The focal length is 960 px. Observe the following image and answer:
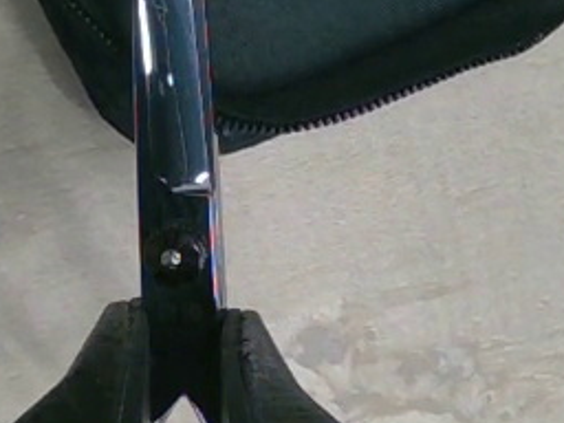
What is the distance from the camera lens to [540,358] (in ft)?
0.831

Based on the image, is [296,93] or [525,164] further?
[525,164]

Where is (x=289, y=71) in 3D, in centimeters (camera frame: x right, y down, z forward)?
(0.1, -2.4, 16.3)

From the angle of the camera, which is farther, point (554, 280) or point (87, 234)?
point (554, 280)

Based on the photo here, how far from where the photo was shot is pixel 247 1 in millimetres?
152

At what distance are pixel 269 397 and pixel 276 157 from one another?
0.086 metres

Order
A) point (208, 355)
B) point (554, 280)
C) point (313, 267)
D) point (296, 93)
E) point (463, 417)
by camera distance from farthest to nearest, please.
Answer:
point (463, 417), point (554, 280), point (313, 267), point (296, 93), point (208, 355)

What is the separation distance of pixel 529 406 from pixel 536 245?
5.9cm

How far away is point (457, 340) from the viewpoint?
23.7 cm

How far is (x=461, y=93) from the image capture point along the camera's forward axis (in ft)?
0.627

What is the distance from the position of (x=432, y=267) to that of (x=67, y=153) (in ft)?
0.299

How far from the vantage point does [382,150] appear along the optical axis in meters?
0.193

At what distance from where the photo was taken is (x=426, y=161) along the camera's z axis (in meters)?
0.199

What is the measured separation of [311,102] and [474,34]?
0.032 meters

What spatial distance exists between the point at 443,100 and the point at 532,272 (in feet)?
0.200

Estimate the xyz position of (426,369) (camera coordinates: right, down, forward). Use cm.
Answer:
(3.5, 3.8, 24.0)

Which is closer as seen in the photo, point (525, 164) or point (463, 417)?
point (525, 164)

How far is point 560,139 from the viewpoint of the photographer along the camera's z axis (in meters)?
0.208

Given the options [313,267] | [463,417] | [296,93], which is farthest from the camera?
[463,417]

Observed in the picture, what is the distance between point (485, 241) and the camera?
219mm

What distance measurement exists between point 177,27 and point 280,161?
60 mm

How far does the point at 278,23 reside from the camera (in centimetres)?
15.7

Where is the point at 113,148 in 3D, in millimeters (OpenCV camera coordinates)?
(-30, -11, 170)
